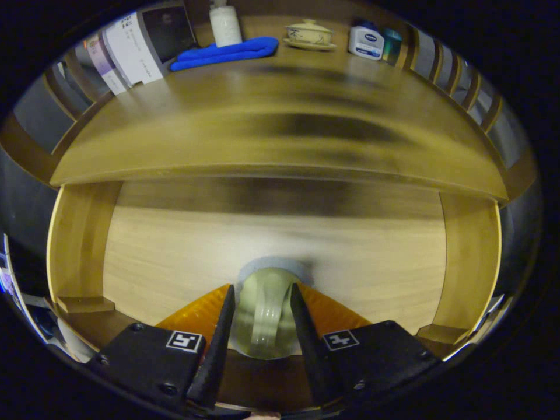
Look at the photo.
Q: Do you think point (156,93) or point (399,262) is closer to the camera?
A: That's point (156,93).
Q: Work out whether the open drawer at (177,257) or point (223,185) is the more distant one.
A: Point (223,185) is further.
Q: Along the viewing direction, how far away is point (359,290) in centimetres?
A: Looks like 17.0 cm.
Q: Please tell me the depth of point (383,220) as seen from the camera. I need it in centimetres.
A: About 19.9 cm from the camera.
Q: Has point (368,114) got more than 8 cm of space between it and the camera?
A: Yep.
Q: How much is the distance from the open drawer at (177,257) to point (359,290) in centimetres?
A: approx 20.4 cm
Q: Find the distance between point (307,271) and the camera. I need it in centimetres.
A: 17.7 cm from the camera.
